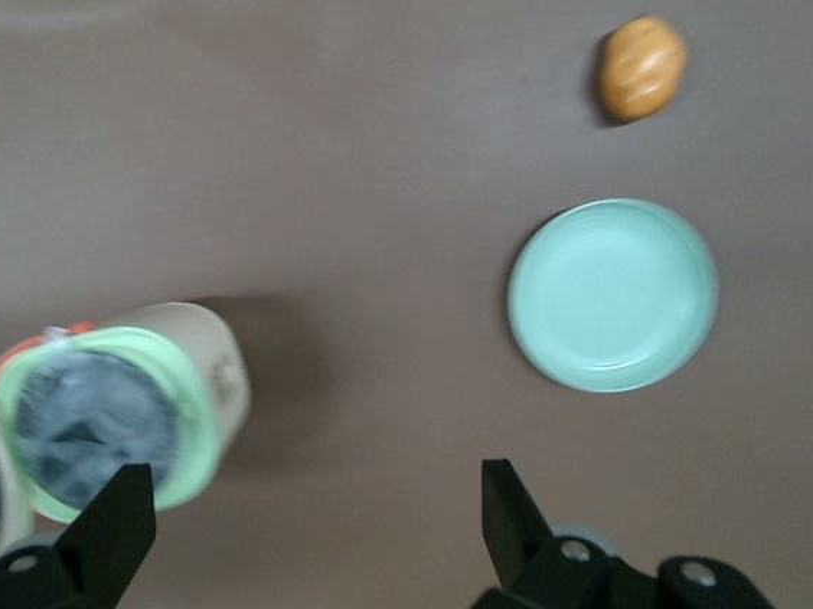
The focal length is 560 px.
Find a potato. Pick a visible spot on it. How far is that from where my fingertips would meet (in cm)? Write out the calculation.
Where the fingertips would meet: pixel (323, 455), depth ≈ 15.5 cm
Potato: pixel (645, 58), depth ≈ 49.8 cm
Forward = object depth - fingertip depth = 49.8 - 15.5 = 34.3 cm
Right of the fingertips ≈ 26.9 cm
Down from the fingertips ≈ -24.0 cm
Straight-line distance = √(forward² + right² + down²) = √(34.3² + 26.9² + (-24.0)²) = 49.8 cm
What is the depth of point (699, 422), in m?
0.592
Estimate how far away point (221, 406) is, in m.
0.501
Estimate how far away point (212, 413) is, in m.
0.476
